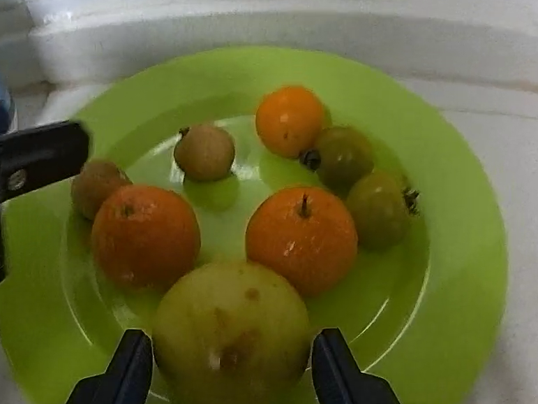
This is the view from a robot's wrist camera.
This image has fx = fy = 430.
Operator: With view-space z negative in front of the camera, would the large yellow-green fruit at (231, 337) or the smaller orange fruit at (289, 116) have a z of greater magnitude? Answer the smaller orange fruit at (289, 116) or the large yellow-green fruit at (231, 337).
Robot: The smaller orange fruit
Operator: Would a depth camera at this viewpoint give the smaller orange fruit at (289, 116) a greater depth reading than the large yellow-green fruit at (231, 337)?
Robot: Yes
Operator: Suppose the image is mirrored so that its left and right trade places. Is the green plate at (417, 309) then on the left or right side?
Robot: Left
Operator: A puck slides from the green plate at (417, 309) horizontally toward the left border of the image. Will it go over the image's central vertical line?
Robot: Yes
